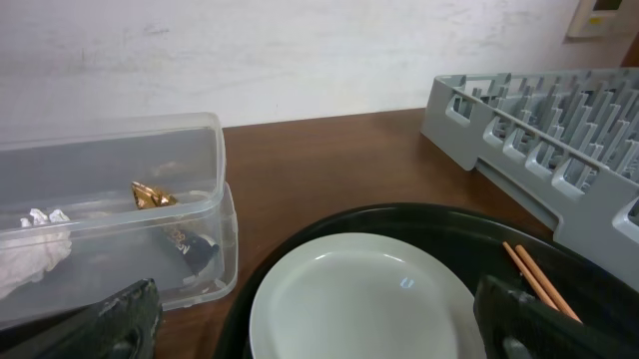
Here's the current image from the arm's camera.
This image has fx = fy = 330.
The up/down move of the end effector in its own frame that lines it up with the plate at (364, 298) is 15.4 centimetres down.
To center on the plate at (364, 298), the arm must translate right.
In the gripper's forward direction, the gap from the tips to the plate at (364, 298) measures 14.7 centimetres.
